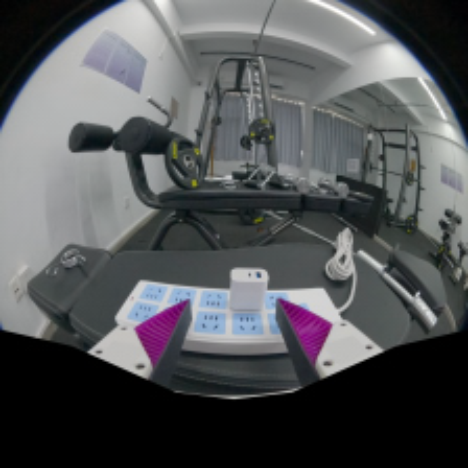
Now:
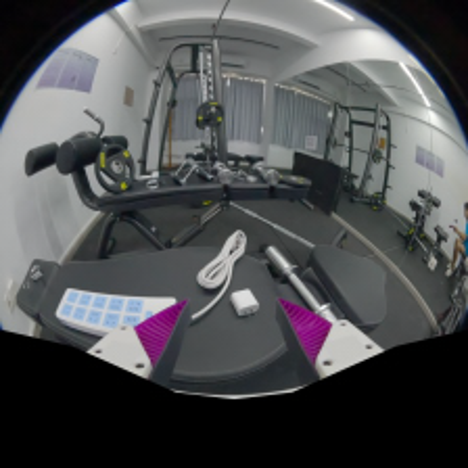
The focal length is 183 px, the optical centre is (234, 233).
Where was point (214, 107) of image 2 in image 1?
[268, 124]
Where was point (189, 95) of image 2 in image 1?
[231, 114]
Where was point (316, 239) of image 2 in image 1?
hidden
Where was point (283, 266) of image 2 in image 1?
[375, 266]
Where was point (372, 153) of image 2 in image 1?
[406, 176]
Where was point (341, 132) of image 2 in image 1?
[375, 155]
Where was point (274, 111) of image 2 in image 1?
[313, 135]
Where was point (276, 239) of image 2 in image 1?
hidden
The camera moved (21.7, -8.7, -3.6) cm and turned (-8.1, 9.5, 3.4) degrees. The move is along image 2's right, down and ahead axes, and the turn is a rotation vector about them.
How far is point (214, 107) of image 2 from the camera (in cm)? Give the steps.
Same point in image 1: (268, 124)
Lens distortion: too large to triangulate
Estimated depth ≈ 163.0 cm
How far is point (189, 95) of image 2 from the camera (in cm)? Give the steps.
Same point in image 1: (231, 114)
Lens distortion: too large to triangulate
Estimated depth ≈ 325.6 cm
